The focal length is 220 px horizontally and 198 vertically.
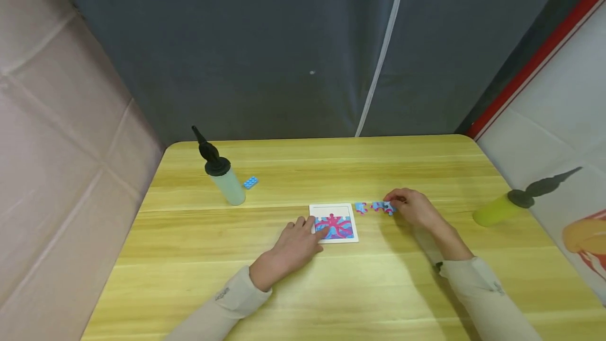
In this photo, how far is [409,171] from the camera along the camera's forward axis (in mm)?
628

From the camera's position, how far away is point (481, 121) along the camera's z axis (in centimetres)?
72.3

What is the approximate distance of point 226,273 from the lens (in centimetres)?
47.0

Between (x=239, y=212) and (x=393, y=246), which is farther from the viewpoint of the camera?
(x=239, y=212)

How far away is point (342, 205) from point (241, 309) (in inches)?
12.88

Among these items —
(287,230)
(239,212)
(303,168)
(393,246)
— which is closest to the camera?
(287,230)

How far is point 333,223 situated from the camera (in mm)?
536

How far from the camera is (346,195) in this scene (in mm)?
582

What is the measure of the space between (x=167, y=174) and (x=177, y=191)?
6.9cm

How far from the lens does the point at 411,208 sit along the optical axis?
0.465m

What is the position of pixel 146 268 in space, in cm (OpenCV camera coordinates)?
(-33.8, 23.5, 47.5)

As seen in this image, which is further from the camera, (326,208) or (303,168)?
(303,168)

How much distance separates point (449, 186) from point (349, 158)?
0.284 metres

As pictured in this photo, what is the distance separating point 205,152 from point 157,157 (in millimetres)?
390

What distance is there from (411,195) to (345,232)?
17.4cm

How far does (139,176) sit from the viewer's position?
0.580m

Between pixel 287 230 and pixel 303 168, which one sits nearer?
pixel 287 230

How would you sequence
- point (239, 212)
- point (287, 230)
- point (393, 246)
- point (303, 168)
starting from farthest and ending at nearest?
point (303, 168) → point (239, 212) → point (393, 246) → point (287, 230)

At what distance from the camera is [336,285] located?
452 mm

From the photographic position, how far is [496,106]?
67.1 cm

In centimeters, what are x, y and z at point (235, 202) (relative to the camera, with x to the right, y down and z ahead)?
(-17.9, 9.4, 57.3)

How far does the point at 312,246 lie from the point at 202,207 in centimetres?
32.0

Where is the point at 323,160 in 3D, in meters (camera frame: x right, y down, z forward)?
(0.057, -0.030, 0.648)
